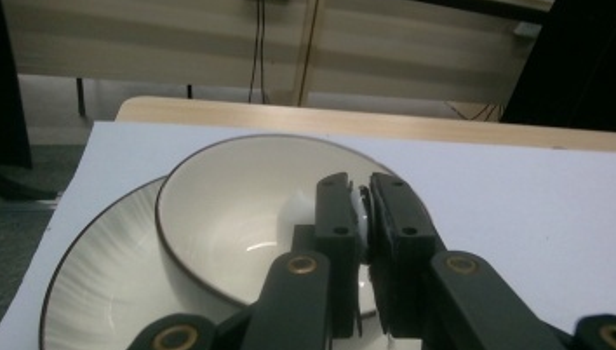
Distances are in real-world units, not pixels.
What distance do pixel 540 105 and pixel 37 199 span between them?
1.624 m

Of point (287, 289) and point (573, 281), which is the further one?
point (573, 281)

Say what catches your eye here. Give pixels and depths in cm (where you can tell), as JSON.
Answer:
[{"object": "spoon", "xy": [357, 201]}, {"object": "bowl", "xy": [234, 208], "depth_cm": 19.3}]

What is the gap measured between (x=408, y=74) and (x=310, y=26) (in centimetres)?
45.3

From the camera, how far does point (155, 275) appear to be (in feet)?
0.638

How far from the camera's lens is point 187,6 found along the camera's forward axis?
1187mm

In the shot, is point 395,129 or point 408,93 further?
point 408,93

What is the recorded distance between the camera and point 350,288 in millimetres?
78

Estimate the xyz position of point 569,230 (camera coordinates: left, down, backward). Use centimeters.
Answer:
(-21.9, 4.7, -30.4)

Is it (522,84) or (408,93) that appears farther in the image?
(408,93)

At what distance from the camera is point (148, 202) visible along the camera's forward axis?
20.9 cm

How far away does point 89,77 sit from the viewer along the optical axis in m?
1.250

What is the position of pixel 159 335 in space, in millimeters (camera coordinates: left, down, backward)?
(23, 25, -60)

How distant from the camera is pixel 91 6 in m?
1.133

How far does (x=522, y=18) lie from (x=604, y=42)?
0.328 metres

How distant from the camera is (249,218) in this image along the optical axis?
0.650 feet

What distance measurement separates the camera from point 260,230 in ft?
0.663

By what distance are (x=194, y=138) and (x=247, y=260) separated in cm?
15.8
